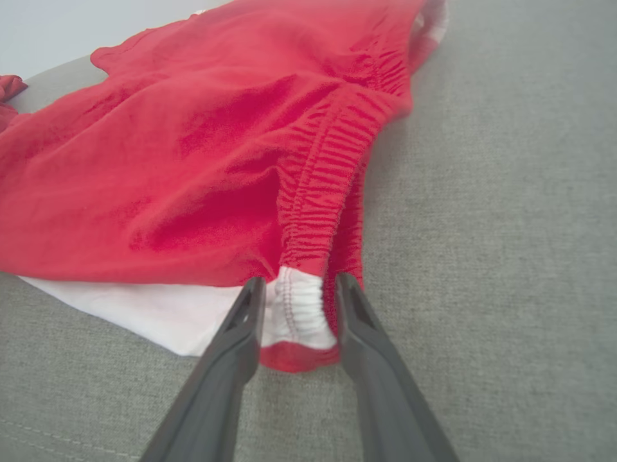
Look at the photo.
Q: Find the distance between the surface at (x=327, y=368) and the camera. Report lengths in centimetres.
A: 10.0 centimetres
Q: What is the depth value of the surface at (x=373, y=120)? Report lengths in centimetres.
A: 11.5 centimetres
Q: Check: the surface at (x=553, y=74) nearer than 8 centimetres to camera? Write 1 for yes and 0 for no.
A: 0
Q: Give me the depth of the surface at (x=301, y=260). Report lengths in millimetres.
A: 103 millimetres
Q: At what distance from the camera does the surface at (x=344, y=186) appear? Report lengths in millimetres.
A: 109 millimetres
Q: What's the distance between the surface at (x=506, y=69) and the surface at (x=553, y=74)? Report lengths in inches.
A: 0.8 inches
